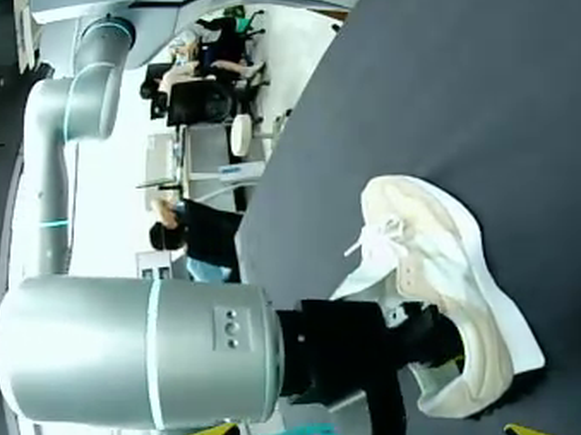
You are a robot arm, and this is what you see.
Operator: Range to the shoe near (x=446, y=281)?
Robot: 0.289 m or so.
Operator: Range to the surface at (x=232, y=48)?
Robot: 3.994 m or so.
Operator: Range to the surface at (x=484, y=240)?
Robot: 0.328 m or so.
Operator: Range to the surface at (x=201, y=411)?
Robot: 0.188 m or so.
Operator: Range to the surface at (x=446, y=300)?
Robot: 0.279 m or so.
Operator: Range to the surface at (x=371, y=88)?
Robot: 0.517 m or so.
